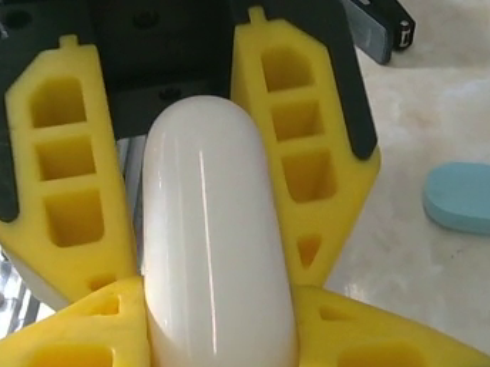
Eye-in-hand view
fingers to the pale blue oval case located at x=477, y=197 forward along the gripper's pointing direction (cm): 21.3
TCP lateral offset to the pale blue oval case located at x=477, y=197 (cm; count right as positive): 16.7
